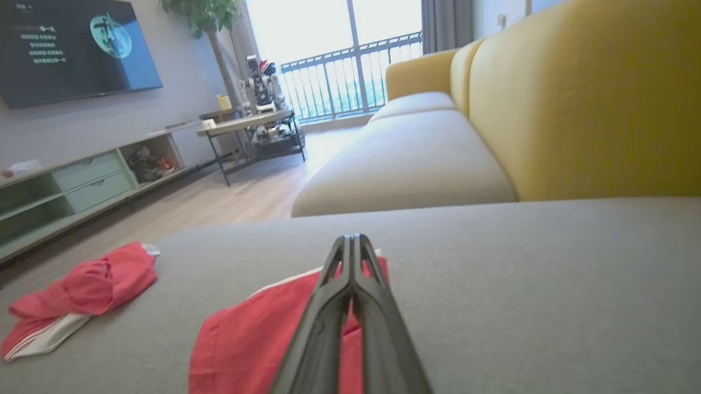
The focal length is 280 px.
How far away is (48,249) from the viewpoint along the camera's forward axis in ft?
5.294

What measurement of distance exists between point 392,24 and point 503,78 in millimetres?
2549

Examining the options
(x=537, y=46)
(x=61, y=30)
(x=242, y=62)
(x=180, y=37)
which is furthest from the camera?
(x=242, y=62)

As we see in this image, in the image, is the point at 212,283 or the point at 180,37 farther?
the point at 180,37

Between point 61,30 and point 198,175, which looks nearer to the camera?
point 61,30

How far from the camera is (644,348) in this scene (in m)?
0.189

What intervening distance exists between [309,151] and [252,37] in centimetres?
159.8

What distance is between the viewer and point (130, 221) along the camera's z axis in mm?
1763

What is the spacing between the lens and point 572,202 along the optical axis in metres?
0.392

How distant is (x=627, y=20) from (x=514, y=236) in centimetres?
33.9

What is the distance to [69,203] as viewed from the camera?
154.4 centimetres

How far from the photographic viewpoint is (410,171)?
2.324ft

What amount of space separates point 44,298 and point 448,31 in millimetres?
3082

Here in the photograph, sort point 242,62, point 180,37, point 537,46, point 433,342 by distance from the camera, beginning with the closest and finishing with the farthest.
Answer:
1. point 433,342
2. point 537,46
3. point 180,37
4. point 242,62

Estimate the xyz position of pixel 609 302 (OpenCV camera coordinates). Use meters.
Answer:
(0.221, 0.090, 0.229)

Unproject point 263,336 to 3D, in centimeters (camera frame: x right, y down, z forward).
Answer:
(-5.8, 9.4, 18.6)

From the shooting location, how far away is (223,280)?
0.371m

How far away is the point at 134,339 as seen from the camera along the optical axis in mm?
299

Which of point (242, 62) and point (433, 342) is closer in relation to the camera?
point (433, 342)

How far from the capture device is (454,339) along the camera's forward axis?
0.746ft

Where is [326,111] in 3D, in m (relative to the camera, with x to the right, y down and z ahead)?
(-0.289, -1.037, 3.347)

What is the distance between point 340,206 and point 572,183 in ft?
1.550

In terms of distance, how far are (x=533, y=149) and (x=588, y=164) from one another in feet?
0.297
